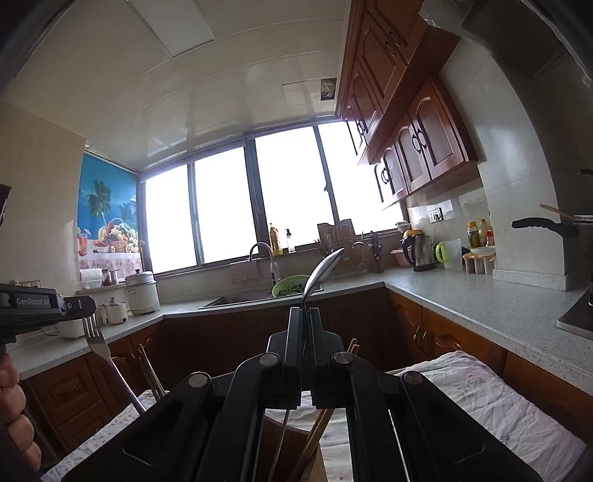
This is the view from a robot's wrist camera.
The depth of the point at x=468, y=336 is 0.452 meters.
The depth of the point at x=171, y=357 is 1.249 meters.
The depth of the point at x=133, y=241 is 1.896 meters.
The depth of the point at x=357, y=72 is 1.108 meters.
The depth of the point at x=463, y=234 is 1.108 meters.
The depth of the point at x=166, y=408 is 0.050 meters.
